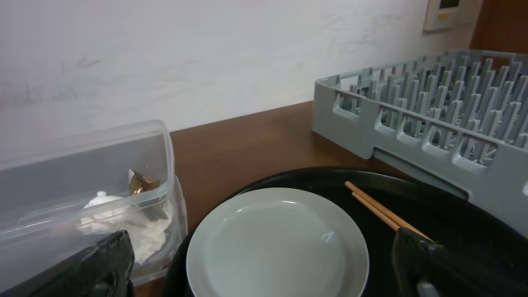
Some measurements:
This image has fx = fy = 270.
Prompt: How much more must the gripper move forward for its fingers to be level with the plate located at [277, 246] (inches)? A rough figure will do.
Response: 6

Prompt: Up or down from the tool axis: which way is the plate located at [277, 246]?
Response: down

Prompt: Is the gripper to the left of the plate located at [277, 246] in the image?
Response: Yes

